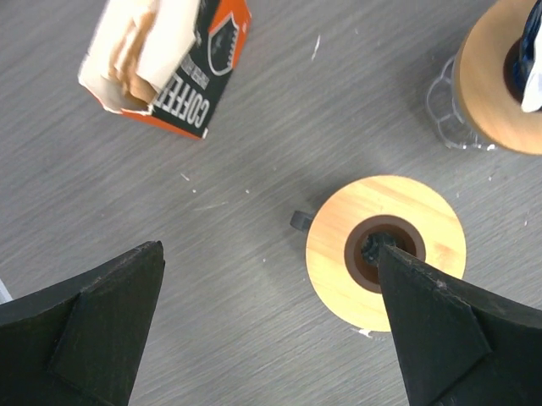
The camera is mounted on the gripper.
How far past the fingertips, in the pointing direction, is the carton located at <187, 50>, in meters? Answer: 0.156 m.
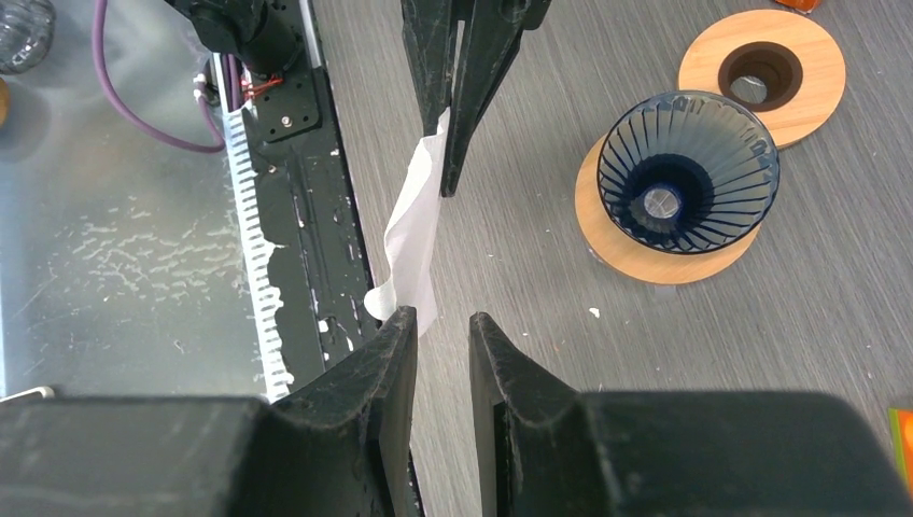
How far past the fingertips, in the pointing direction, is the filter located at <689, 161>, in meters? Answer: 0.168 m.
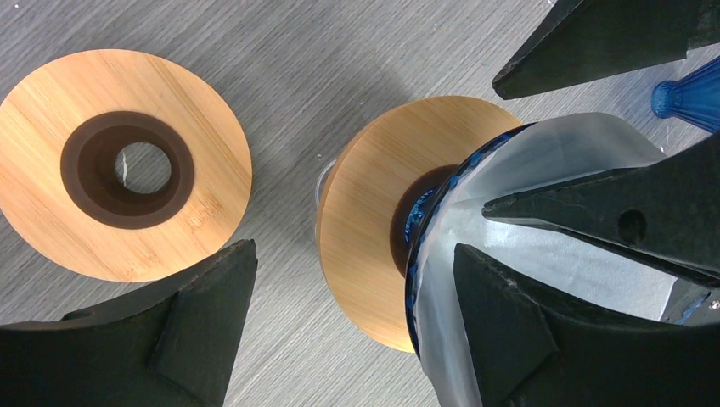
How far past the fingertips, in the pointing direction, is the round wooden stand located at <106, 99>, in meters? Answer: 0.073 m.
